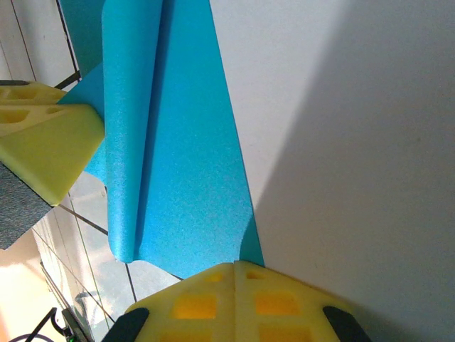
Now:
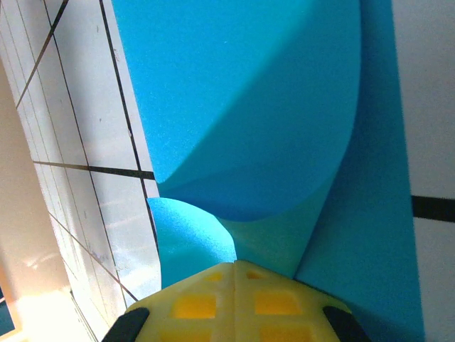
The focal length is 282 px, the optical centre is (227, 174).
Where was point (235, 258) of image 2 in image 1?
moved
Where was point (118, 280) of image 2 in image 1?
[73, 211]
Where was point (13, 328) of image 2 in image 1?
out of view
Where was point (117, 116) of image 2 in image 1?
[56, 24]
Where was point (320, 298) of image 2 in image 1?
on the gripper
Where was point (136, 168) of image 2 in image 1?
[73, 71]
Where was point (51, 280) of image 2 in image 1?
[20, 250]
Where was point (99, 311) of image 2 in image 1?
[63, 264]
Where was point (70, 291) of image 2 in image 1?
[40, 262]
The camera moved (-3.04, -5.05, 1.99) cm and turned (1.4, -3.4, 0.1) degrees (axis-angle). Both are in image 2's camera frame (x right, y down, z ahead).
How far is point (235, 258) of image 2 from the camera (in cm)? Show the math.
Match in image 1: it moved, so can't triangulate
Estimated depth: about 9.2 cm
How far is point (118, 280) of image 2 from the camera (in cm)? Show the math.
Match in image 1: (73, 211)
Lens distortion: small
With the camera's turn undone = (73, 211) rotated by (-1.4, 3.4, -0.1) degrees = (94, 217)
Parallax in y = 217 - 280 = -63 px
Pixels from centre = 217 - 174 = 43 px
Depth = (focal length * move down - pixels from centre * move ahead) / parallax = (282 * (-5.05) - 43 * 1.99) / (-63) = (-1424.1 - 85.57) / (-63) = -1509.67 / (-63) = 24.0 cm
